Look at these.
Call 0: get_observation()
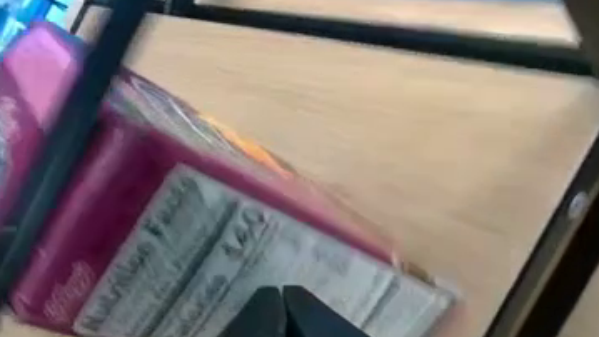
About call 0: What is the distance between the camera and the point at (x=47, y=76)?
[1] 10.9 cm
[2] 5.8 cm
1

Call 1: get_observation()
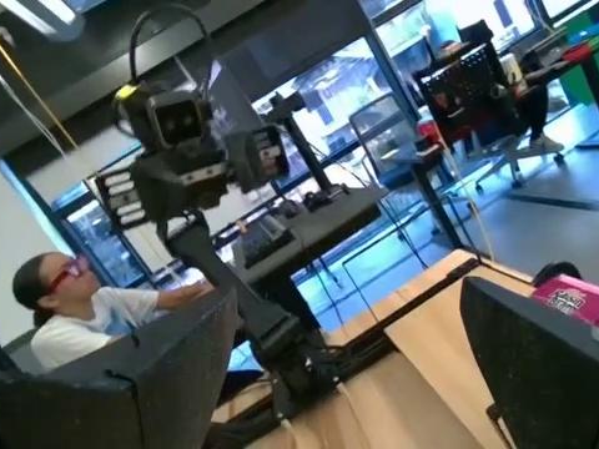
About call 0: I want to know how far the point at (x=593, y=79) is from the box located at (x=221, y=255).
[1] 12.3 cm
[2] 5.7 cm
1

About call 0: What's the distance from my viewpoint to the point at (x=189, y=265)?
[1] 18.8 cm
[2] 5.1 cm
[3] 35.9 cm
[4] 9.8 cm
4

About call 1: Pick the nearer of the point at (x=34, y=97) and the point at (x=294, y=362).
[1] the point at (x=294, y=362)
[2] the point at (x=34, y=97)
1

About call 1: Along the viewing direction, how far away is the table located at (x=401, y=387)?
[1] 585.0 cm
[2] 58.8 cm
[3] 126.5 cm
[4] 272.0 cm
2

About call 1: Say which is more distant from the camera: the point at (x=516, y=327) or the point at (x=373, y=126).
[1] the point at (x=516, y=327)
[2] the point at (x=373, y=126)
2

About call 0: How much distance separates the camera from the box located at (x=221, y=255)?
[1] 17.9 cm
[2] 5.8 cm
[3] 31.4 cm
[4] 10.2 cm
4

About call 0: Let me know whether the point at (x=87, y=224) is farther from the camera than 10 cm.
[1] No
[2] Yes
1

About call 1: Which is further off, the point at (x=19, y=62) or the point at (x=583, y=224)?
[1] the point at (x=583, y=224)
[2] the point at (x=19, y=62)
2

